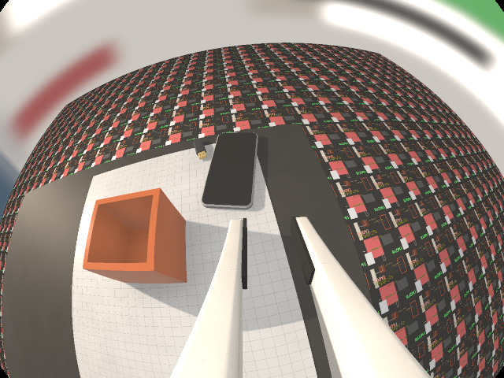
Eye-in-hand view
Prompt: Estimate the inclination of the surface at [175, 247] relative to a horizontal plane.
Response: roughly 90 deg

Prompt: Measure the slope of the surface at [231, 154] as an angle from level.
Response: roughly 0 deg

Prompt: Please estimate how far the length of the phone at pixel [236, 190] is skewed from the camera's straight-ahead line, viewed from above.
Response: roughly 9 deg

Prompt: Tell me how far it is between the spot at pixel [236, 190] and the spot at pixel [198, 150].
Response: roughly 10 centimetres

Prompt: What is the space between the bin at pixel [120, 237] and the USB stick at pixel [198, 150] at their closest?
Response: roughly 10 centimetres

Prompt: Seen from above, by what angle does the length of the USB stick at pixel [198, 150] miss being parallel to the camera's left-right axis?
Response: roughly 67 deg

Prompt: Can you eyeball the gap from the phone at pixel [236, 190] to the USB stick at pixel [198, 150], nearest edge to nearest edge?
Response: roughly 1 centimetre

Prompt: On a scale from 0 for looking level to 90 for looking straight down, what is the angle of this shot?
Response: roughly 56 deg

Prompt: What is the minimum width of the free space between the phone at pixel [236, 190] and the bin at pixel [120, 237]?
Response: roughly 3 centimetres

